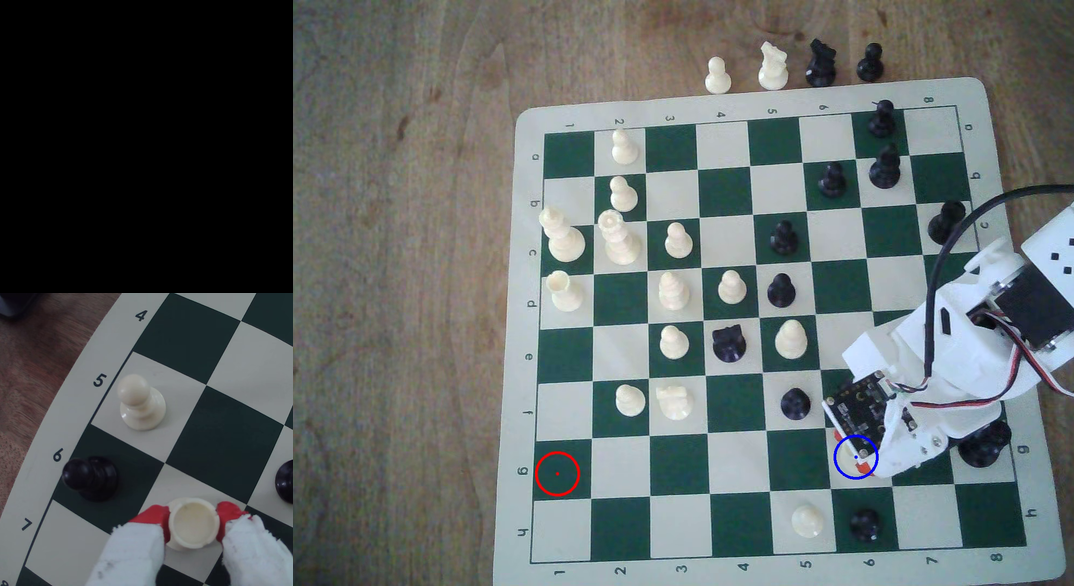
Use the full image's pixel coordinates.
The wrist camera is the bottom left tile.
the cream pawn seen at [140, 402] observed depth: 117 mm.
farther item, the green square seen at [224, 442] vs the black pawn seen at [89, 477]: The green square.
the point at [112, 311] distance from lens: 153 mm.
